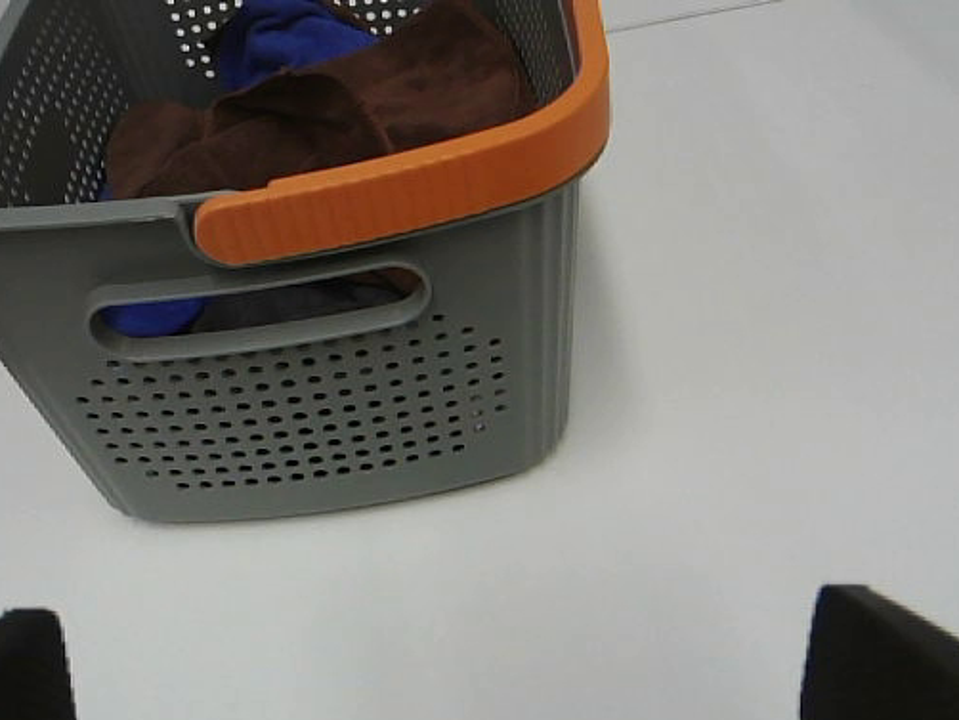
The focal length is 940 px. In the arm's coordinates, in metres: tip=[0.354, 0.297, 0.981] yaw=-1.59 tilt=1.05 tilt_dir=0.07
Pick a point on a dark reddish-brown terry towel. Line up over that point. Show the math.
Dark reddish-brown terry towel: pixel (321, 115)
Going straight down, the gripper lands: below the picture
Offset right in the picture ≈ -0.078 m
Offset up in the picture ≈ 0.388 m
Picture right, in the arm's axes = (cos(yaw), sin(yaw)) = (cos(-1.59), sin(-1.59)) = (-0.019, -1.000)
Picture up, in the arm's axes = (-sin(yaw), cos(yaw)) = (1.000, -0.019)
Move = offset right × picture right + offset up × picture up = -0.078 × (-0.019, -1.000) + 0.388 × (1.000, -0.019) = (0.389, 0.071) m
Goal = tip + move = (0.354, 0.297) + (0.389, 0.071) = (0.743, 0.368) m
Length of the move = √(0.389² + 0.071²) = 0.395 m
Lined up before the move (within 0.02 m)? 0.395 ≥ 0.02, so no
